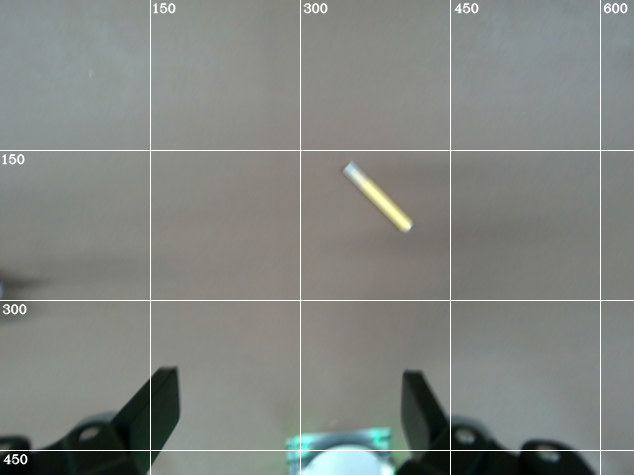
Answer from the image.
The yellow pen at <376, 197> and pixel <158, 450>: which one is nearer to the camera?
pixel <158, 450>
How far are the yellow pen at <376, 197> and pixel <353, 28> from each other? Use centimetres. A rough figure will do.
22 cm
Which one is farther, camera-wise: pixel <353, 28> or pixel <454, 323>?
pixel <454, 323>
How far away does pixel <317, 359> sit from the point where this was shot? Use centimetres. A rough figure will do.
65 cm
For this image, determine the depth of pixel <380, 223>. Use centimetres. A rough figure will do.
57 cm
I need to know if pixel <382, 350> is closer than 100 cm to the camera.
yes
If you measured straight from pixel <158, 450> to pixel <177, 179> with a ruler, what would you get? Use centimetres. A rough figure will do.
45 cm
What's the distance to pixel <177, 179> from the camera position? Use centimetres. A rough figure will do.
53 cm
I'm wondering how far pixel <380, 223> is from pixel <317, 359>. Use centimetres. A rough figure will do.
26 cm
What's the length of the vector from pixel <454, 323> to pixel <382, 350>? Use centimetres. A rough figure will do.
13 cm
